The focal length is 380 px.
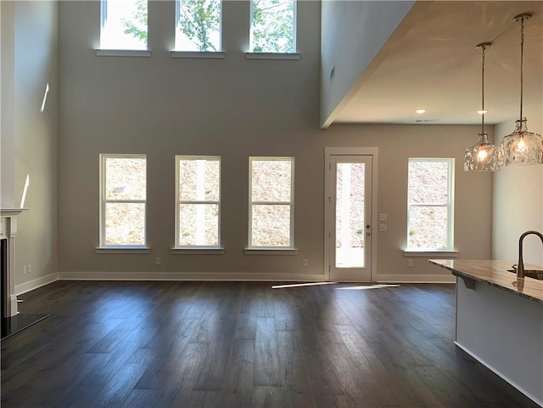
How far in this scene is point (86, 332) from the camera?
3.88 metres

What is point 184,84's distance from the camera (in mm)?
6547

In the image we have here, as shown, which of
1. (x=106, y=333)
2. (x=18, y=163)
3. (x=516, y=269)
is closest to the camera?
(x=516, y=269)

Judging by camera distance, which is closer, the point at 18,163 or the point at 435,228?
the point at 18,163

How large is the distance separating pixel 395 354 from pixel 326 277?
10.5 ft

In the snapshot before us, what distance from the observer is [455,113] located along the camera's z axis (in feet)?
18.7

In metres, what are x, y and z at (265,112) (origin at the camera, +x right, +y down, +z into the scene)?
(-0.10, -1.58, 6.57)

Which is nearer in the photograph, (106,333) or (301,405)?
(301,405)

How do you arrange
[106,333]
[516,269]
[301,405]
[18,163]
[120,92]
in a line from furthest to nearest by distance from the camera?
[120,92] → [18,163] → [106,333] → [516,269] → [301,405]

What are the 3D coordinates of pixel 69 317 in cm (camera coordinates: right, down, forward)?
(-234, 131, 438)

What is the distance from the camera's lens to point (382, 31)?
9.69 ft

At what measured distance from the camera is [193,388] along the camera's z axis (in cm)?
273

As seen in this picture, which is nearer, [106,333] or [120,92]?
[106,333]

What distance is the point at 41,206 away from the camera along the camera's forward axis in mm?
6020

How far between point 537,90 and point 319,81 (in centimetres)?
322

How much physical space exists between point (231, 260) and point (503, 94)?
464cm

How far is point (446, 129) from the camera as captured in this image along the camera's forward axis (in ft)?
21.7

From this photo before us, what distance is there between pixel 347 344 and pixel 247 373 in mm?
1116

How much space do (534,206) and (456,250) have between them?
1448 millimetres

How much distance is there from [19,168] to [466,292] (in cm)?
594

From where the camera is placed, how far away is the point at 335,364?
3166mm

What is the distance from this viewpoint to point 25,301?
16.7 ft

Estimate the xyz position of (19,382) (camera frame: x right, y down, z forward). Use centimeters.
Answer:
(-185, 131, 278)
